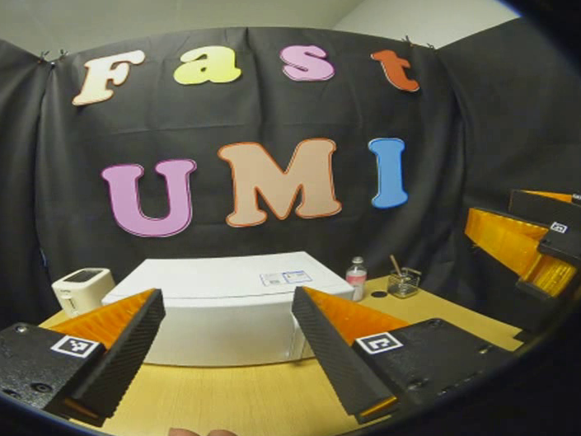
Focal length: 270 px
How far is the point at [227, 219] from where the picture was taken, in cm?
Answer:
73.5 centimeters from the camera.
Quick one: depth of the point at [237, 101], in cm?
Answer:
Roughly 70.9 centimeters from the viewpoint.
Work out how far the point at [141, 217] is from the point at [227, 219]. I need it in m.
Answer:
They're about 0.256 meters apart.
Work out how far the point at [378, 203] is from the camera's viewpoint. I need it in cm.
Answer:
84.0 centimeters or so.
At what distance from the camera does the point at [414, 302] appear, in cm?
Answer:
Close to 60.1 centimeters.
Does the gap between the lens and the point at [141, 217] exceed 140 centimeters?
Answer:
no
